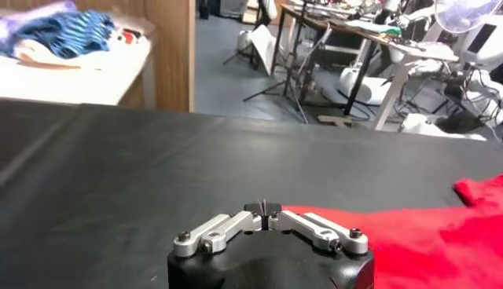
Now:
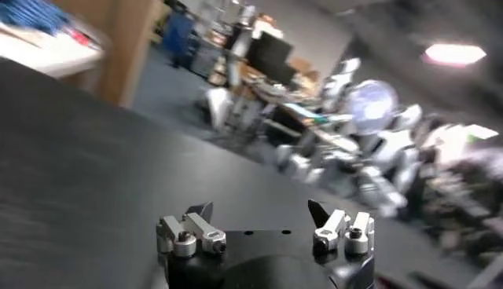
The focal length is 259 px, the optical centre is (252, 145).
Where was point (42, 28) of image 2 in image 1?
[92, 46]
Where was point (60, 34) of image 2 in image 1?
[112, 44]
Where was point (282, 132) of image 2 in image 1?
[338, 53]
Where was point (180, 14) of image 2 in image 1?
out of view
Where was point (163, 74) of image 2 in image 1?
[196, 31]
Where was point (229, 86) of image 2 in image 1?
[267, 21]
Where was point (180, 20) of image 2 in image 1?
out of view
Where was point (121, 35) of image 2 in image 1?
[160, 14]
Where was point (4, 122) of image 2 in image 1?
[126, 202]
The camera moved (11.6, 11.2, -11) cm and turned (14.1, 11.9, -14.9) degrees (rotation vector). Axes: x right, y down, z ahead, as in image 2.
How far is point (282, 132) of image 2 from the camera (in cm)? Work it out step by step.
In image 1: (338, 53)
Lens distortion: small
Corrected for the turn = (338, 53) rotated by (-14.1, -11.9, 14.9) degrees = (290, 138)
Parallax in x = 290 − 282 = 8 px, too small to triangulate
Depth by eye ≈ 415.1 cm
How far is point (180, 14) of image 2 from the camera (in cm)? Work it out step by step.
In image 1: out of view, so can't triangulate
Depth by eye ≈ 691.0 cm
